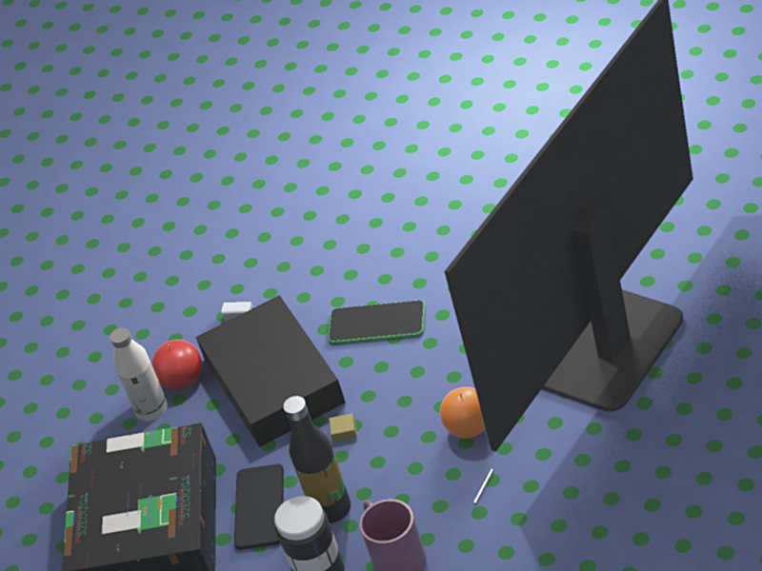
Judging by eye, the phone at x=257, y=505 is 10.2 ft from the camera.
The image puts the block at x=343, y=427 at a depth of 10.4 ft.
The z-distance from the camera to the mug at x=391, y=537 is 9.9 ft.
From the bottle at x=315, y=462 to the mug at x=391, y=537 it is 0.5 ft.
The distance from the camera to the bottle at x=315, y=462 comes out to 9.8 ft.
